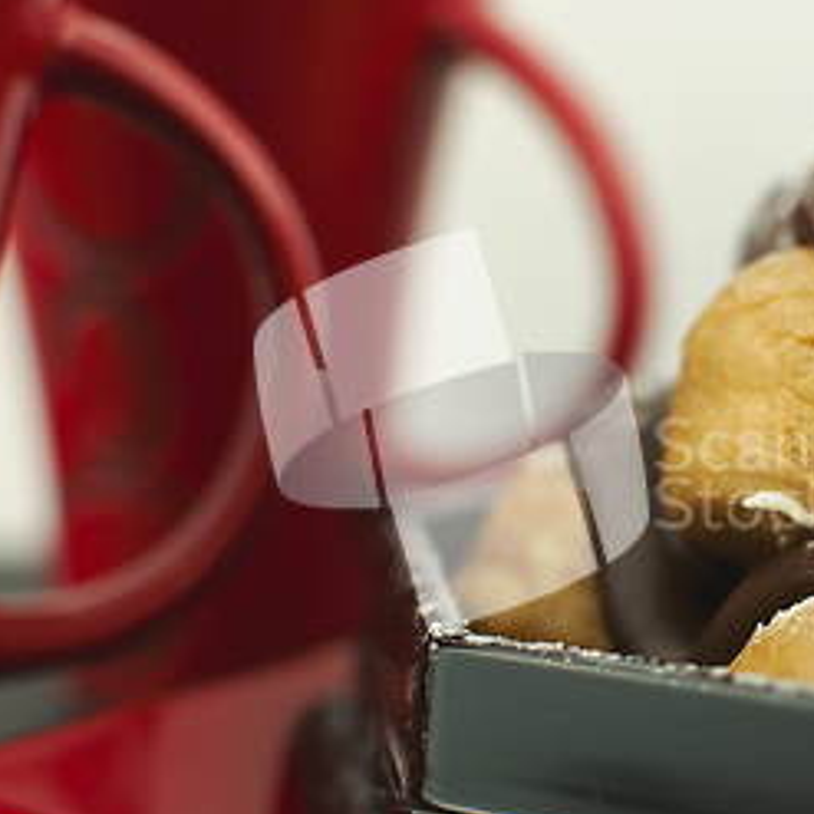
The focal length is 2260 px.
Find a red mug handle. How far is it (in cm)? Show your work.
Pixel: (245, 453)
Endpoints: (107, 644), (199, 84)
Span in pixels = √((199 − 107)² + (644 − 84)²) = 568 px
Physical span ≈ 6.3 cm
Depth = focal length × physical span ÷ span in pixels = 2260 × 6.3 ÷ 568 = 25.1 cm
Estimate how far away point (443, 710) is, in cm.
19.8
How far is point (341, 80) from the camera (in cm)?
30.9
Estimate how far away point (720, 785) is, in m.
0.183
